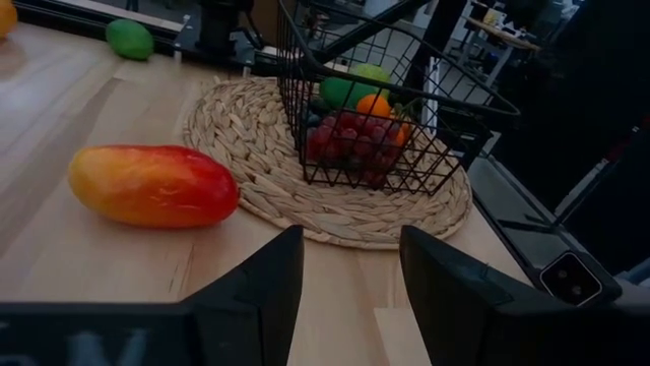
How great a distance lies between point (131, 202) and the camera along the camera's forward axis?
227 mm

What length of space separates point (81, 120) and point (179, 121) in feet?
0.30

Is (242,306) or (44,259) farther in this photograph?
(44,259)

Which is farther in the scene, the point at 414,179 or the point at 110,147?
the point at 414,179

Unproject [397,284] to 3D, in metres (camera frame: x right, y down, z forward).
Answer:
(0.061, 0.085, 0.286)

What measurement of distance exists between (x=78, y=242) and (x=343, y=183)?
0.23 metres

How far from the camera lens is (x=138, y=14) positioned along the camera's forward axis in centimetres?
61.9

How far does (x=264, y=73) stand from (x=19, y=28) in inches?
13.04

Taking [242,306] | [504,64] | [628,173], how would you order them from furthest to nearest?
[504,64] > [628,173] > [242,306]

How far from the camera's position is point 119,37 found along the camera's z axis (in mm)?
450

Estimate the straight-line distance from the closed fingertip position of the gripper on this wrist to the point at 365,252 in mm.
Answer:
201

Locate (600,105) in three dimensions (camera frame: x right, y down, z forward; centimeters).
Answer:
(184.8, -54.7, 219.8)

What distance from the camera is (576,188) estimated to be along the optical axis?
2.27 m

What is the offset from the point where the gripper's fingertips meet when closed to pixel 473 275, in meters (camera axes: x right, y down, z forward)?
(0.022, 0.000, -0.039)

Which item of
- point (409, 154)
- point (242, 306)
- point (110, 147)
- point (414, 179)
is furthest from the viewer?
point (409, 154)

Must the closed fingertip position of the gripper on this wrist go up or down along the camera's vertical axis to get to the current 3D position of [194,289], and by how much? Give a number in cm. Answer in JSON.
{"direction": "down", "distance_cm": 5.2}

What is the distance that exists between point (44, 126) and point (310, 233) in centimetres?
27.3

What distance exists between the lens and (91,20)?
1.629 ft

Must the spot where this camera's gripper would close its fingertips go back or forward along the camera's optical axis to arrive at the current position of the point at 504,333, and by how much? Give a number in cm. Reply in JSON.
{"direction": "back", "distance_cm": 5.4}

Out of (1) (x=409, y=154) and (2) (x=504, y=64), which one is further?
(2) (x=504, y=64)

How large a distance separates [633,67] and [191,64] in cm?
269.4

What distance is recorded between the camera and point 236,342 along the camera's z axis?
47 millimetres

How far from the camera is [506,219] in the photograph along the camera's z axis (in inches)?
84.86

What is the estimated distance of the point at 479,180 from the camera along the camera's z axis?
98.89 inches

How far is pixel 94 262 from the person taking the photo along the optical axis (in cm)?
21.9

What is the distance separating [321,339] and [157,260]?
5.07 inches

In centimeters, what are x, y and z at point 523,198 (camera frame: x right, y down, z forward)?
(149.9, 9.6, 249.6)
